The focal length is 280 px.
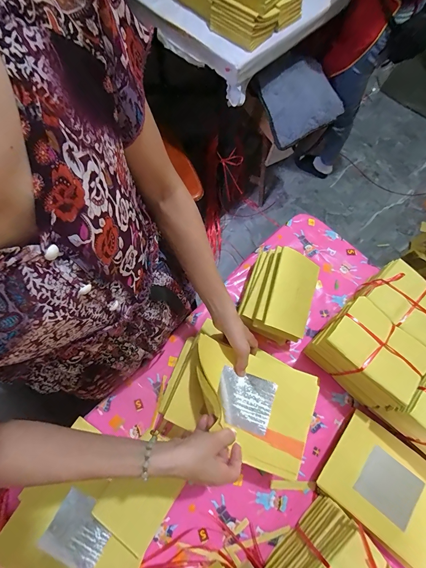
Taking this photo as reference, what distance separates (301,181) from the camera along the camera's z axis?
1.61 metres

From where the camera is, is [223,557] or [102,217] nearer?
[102,217]

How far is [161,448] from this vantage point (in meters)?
0.34

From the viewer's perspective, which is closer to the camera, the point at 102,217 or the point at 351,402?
the point at 102,217

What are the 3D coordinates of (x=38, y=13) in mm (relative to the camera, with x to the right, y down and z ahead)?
(-108, -168, 171)

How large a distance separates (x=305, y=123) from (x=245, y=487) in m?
1.13

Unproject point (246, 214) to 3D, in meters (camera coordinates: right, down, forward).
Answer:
(0.189, -0.394, 1.566)

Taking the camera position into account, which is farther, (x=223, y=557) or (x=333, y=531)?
(x=223, y=557)

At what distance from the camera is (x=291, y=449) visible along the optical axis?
466mm

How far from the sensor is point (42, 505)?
0.50 m

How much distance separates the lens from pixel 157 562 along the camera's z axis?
48.7cm

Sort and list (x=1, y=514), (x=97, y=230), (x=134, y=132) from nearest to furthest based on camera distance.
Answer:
(x=97, y=230) → (x=134, y=132) → (x=1, y=514)

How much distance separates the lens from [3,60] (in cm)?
16.1

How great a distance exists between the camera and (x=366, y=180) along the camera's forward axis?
1.65 meters

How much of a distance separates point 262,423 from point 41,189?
469mm

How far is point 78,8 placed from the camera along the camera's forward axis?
19.0cm

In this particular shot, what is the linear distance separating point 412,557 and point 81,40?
81.6cm

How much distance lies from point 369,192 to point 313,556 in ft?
5.51

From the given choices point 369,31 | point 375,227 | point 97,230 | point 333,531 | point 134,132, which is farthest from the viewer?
point 375,227

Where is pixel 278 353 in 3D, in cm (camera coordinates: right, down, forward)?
(14.6, 15.5, 61.4)

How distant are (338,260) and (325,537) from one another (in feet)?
1.76

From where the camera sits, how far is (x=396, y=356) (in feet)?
1.62

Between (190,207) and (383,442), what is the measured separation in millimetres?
568
